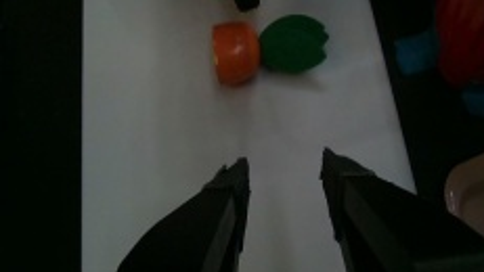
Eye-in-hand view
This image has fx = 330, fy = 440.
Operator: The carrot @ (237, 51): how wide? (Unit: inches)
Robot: 1.4 inches.
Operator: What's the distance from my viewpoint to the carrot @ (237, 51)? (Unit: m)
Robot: 0.263 meters.
